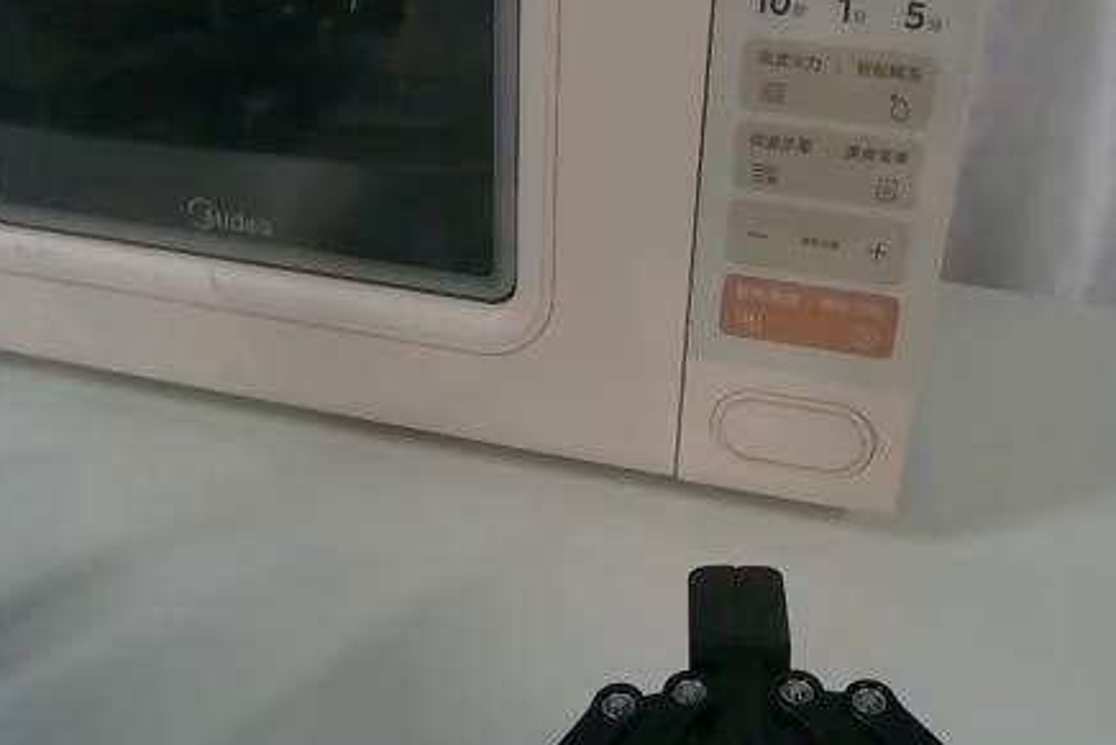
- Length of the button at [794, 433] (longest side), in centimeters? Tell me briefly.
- From one end to the other, the button at [794, 433] is roughly 5.8 centimeters.
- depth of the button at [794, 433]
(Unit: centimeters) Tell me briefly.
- The distance between the lens and the button at [794, 433] is 35.8 centimeters.
